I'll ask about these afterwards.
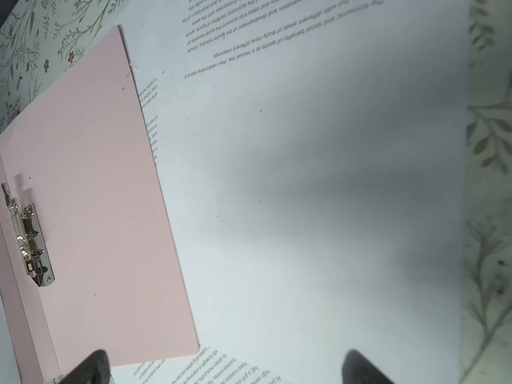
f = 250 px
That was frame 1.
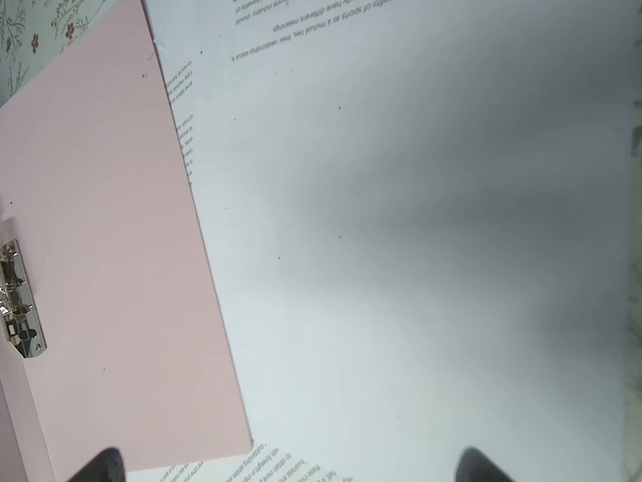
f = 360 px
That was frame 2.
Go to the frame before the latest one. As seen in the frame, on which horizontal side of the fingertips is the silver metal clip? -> left
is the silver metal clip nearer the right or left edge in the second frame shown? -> left
